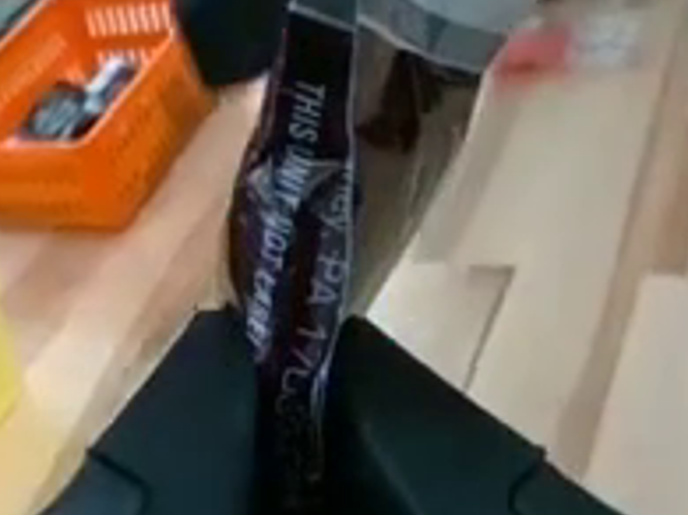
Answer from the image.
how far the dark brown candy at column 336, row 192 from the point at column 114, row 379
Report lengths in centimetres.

35.4 centimetres

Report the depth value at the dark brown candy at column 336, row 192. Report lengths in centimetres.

8.9 centimetres

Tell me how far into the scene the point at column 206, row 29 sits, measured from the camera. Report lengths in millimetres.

99 millimetres

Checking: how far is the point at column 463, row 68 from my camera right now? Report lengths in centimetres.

10.0 centimetres

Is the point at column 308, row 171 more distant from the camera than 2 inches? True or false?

true

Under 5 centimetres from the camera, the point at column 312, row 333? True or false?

false

